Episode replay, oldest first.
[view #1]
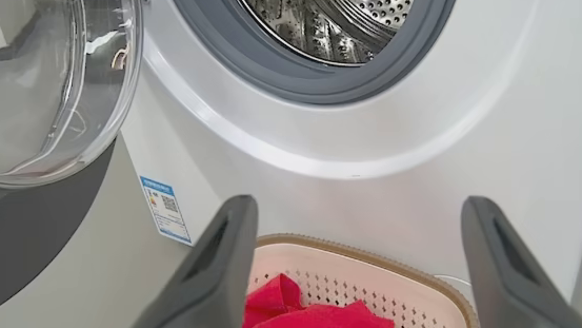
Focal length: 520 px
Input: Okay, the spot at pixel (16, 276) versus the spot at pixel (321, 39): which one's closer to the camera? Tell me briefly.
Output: Looks like the spot at pixel (16, 276).
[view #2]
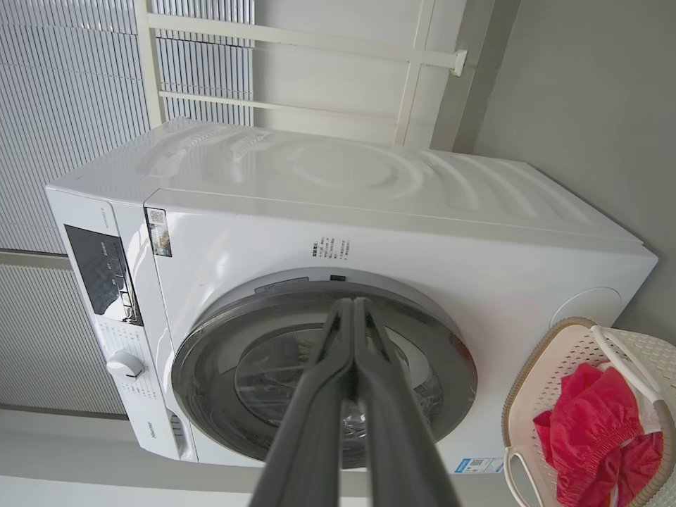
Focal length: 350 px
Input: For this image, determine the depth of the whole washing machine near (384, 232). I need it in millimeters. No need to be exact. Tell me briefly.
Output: About 439mm from the camera.
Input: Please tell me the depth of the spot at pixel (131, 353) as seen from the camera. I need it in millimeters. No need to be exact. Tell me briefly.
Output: Close to 524mm.
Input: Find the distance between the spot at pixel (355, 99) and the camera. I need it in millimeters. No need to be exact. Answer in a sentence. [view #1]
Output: It's about 519mm away.
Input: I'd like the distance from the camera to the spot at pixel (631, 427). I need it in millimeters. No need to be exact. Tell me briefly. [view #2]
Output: Depth: 402mm.
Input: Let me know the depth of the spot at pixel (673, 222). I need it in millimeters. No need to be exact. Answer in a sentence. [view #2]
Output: It's roughly 472mm from the lens.
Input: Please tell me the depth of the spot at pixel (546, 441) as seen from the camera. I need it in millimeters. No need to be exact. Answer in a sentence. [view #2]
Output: I'd estimate 548mm.
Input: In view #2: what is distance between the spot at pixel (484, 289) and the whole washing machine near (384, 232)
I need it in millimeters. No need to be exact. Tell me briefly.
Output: Straight line: 170mm.
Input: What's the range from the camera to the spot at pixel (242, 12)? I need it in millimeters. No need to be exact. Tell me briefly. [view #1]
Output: Depth: 607mm.
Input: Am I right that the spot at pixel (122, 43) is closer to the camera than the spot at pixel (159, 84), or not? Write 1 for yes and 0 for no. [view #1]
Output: 1
